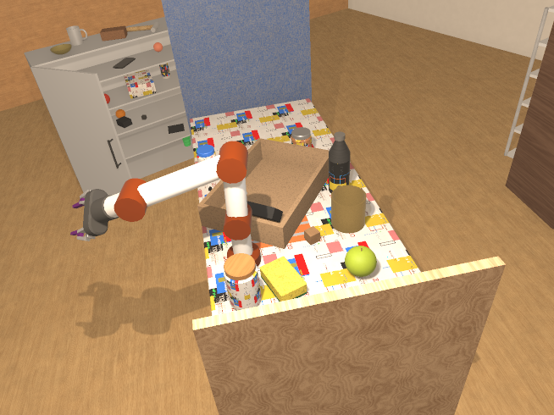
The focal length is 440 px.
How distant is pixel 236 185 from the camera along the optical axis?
960mm

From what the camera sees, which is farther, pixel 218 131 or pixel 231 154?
pixel 218 131

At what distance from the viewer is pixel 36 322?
1996 millimetres

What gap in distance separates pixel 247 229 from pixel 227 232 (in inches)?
1.94

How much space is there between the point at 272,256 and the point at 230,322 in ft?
1.487

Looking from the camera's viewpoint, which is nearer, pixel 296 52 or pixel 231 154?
pixel 231 154

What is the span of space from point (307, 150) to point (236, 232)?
1.577 ft

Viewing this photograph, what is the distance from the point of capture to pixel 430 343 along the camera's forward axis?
0.864m

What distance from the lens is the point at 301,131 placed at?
56.75 inches

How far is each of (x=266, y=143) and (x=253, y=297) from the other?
61.8 cm

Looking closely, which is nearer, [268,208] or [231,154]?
[231,154]

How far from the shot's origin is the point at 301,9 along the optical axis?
161.2 centimetres

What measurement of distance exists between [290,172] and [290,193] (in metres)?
0.112

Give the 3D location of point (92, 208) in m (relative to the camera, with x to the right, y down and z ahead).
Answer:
(-0.410, 0.003, 0.968)

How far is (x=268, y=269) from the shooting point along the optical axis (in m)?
1.066

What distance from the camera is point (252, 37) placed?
1636 millimetres

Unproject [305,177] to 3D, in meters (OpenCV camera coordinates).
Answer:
(0.090, -0.095, 1.403)

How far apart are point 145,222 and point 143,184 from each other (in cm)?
163.8

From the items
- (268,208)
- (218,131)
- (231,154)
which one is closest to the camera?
(231,154)

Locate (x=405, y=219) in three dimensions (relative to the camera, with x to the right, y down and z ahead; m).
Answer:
(0.673, 0.064, 2.356)

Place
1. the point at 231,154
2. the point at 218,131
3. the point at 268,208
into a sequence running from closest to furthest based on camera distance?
the point at 231,154, the point at 268,208, the point at 218,131

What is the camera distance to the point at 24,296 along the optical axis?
6.969 feet

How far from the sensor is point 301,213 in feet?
4.024
